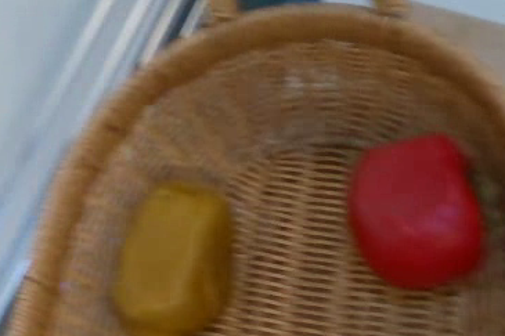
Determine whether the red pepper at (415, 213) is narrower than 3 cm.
nope
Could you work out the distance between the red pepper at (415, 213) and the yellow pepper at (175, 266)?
around 13.0 cm
